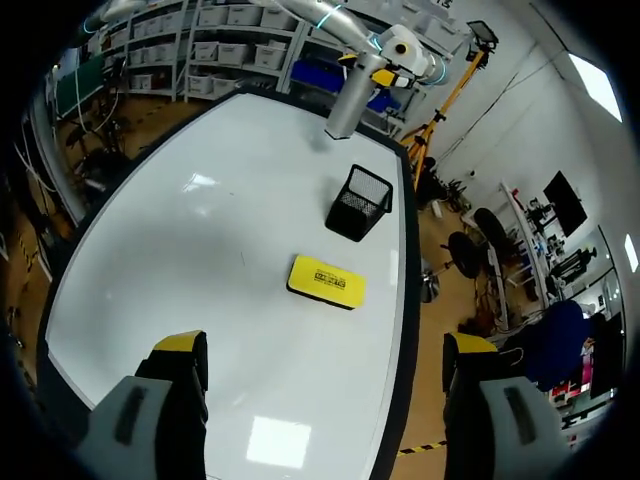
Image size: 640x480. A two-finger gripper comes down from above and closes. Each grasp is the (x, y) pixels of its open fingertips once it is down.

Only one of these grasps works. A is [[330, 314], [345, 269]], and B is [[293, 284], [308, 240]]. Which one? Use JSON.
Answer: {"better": "A", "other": "finger_hits_object"}

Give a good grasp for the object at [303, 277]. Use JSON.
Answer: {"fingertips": [[315, 309], [325, 261]]}

